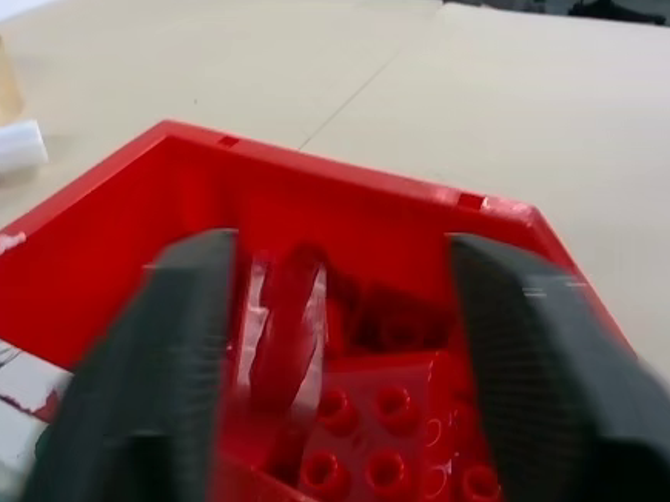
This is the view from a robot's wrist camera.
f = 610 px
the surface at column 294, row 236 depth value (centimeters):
24.5
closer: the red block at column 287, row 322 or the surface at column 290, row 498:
surface at column 290, row 498
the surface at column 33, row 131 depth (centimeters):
34.8
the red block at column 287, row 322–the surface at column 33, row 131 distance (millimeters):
242
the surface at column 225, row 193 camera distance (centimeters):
24.8
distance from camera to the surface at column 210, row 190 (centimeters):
25.0
